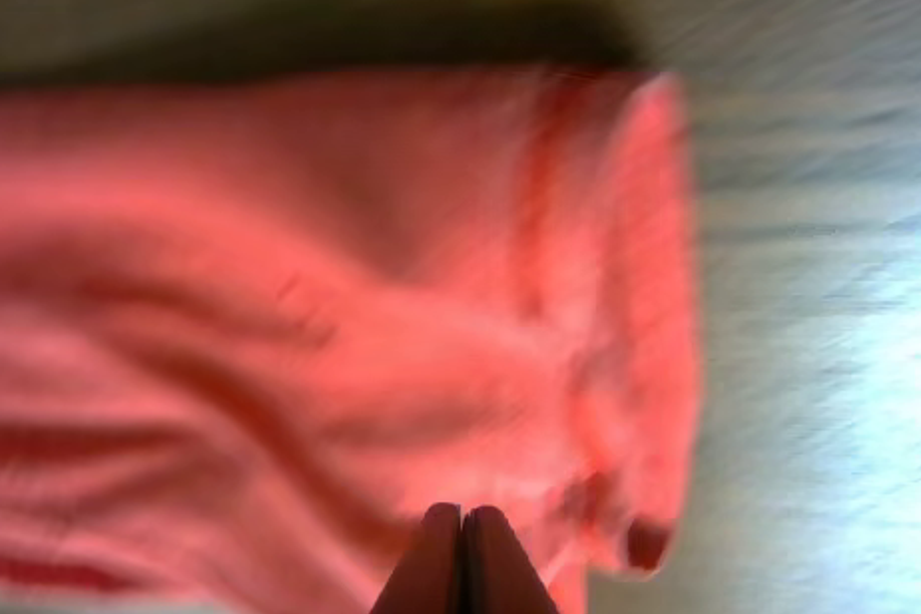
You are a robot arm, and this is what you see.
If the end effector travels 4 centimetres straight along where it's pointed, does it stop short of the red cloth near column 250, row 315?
Yes.
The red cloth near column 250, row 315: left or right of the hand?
The answer is left.
